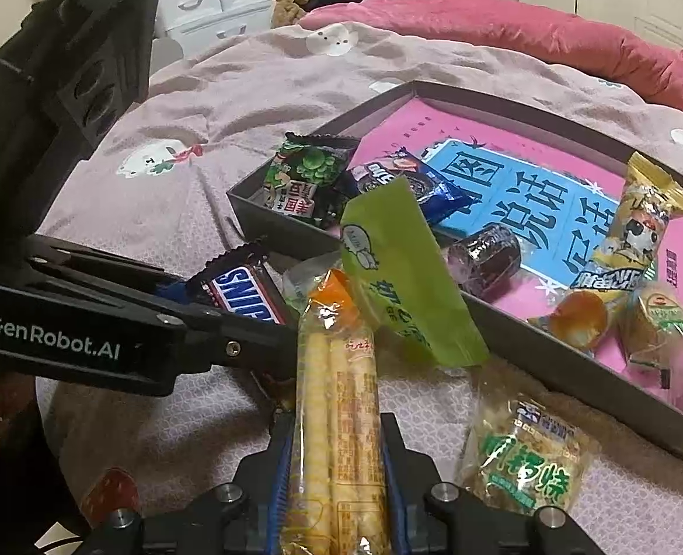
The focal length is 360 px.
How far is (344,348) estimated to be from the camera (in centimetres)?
11.1

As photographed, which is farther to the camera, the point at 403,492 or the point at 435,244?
the point at 435,244

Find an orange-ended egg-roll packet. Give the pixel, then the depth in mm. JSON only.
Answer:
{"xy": [338, 425], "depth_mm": 91}

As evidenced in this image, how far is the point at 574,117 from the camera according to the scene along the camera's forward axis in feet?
0.93

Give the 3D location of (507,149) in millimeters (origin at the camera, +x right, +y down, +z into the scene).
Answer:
(132, -108, 256)

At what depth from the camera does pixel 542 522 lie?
0.182ft

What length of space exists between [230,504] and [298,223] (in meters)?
0.13

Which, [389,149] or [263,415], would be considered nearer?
[263,415]

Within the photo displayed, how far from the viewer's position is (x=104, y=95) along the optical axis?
10.0cm

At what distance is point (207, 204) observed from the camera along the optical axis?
0.758 feet

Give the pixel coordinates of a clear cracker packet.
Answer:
[523, 460]

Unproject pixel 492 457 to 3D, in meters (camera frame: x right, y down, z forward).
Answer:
(0.049, 0.055, 0.096)

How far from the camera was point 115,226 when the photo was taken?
0.832 ft

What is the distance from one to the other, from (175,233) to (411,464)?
0.667ft

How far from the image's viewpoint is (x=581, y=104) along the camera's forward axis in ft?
0.96

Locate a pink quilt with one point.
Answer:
(575, 41)

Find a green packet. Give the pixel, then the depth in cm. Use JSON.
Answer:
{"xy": [400, 279], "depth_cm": 12.7}

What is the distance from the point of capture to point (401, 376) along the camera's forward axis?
144mm

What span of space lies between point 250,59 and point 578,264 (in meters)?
0.54

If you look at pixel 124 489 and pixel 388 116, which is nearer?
pixel 124 489

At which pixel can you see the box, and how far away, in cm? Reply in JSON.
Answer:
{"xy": [604, 384], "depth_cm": 10.3}

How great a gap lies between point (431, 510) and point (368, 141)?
0.865 feet
